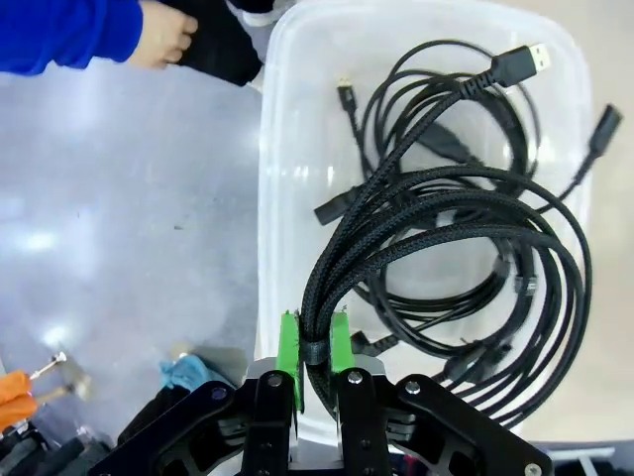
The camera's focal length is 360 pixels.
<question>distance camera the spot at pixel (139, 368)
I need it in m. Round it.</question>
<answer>About 1.66 m</answer>
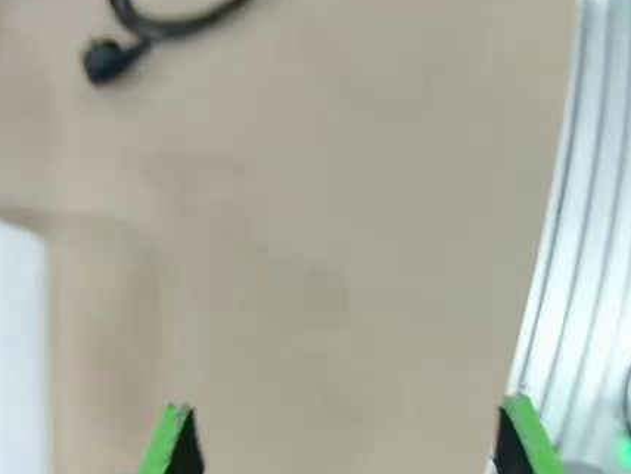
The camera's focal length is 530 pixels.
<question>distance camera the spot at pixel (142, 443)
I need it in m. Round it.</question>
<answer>About 0.41 m</answer>
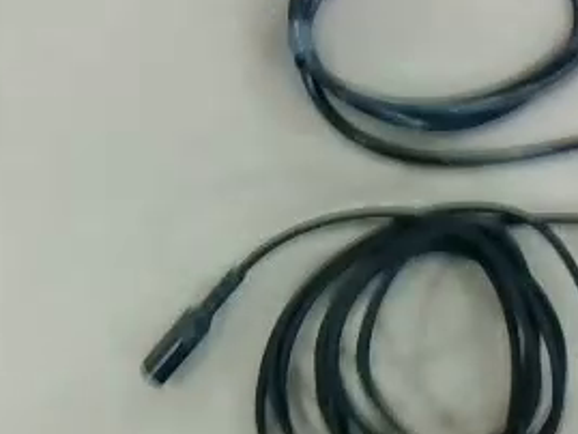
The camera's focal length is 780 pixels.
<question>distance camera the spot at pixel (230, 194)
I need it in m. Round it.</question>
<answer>About 0.32 m</answer>
